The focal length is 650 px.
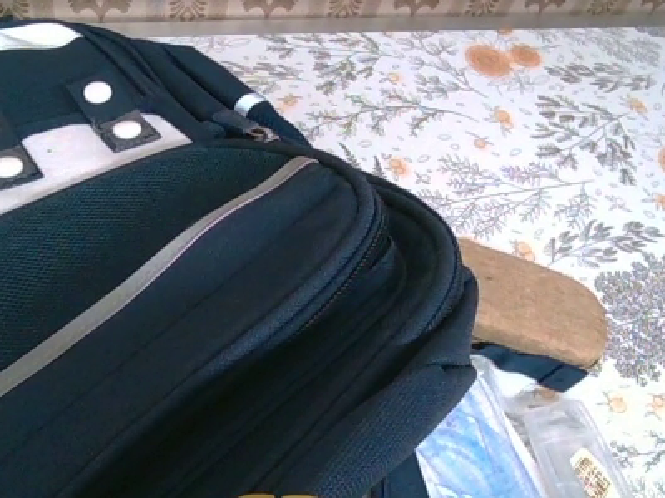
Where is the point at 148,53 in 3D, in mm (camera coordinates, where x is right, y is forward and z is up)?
(-112, 391, 118)

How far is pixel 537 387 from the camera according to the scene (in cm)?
41.0

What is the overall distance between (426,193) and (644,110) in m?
0.249

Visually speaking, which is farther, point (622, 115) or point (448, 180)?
point (622, 115)

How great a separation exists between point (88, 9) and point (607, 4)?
1.673 ft

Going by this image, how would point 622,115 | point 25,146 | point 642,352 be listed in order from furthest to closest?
point 622,115, point 642,352, point 25,146

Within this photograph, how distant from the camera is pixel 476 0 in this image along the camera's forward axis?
2.095ft

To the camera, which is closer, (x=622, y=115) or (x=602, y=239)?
(x=602, y=239)

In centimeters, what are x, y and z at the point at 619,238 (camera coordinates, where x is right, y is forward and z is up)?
(21.1, 50.2, 0.7)

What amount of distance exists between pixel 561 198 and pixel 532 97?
0.109m

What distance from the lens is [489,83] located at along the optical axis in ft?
1.866

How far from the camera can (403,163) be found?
492mm

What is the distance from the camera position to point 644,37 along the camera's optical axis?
66.6 centimetres

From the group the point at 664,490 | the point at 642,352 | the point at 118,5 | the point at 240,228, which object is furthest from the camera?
the point at 118,5

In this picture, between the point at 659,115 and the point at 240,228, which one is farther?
the point at 659,115

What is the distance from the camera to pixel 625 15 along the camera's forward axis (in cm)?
71.2

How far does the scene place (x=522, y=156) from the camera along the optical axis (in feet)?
1.729

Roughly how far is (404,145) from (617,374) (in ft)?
0.712

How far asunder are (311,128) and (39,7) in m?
0.237

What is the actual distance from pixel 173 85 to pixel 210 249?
20.7cm

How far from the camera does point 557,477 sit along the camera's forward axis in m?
0.364

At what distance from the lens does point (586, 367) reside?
400 millimetres

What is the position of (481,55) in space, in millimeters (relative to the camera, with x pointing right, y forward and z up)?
(127, 589, 167)
